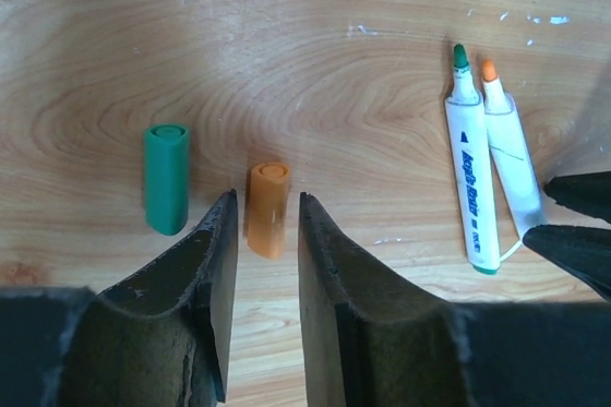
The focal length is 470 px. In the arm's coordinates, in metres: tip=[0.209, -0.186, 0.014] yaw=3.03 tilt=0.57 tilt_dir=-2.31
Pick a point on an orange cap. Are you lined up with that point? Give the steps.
Orange cap: at (270, 175)
Going straight down, the gripper lands at: (269, 204)
Error right in the image ≈ 0.000 m
Error up in the image ≈ 0.010 m
Image right, in the arm's axes = (cos(yaw), sin(yaw)) = (cos(3.03), sin(3.03)) = (-0.994, 0.111)
Image up, in the arm's axes = (-sin(yaw), cos(yaw)) = (-0.111, -0.994)
Move = error right × image right + error up × image up = 0.000 × (-0.994, 0.111) + 0.010 × (-0.111, -0.994) = (-0.001, -0.010) m
Goal = tip + move = (0.209, -0.186) + (-0.001, -0.010) = (0.208, -0.196) m
Distance to move = √((-0.001)² + (-0.010)²) = 0.010 m
Lined up (within 0.02 m)? 0.010 < 0.02, so yes
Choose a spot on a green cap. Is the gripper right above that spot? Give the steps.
Green cap: at (167, 139)
Going straight down, the gripper lands at: (269, 204)
Error right in the image ≈ -0.030 m
Error up in the image ≈ 0.027 m
Image right, in the arm's axes = (cos(yaw), sin(yaw)) = (cos(3.03), sin(3.03)) = (-0.994, 0.111)
Image up, in the arm's axes = (-sin(yaw), cos(yaw)) = (-0.111, -0.994)
Move = error right × image right + error up × image up = -0.030 × (-0.994, 0.111) + 0.027 × (-0.111, -0.994) = (0.027, -0.030) m
Goal = tip + move = (0.209, -0.186) + (0.027, -0.030) = (0.236, -0.216) m
Distance to move = √(0.027² + (-0.030)²) = 0.040 m
Lined up (within 0.02 m)? 0.040 ≥ 0.02, so no
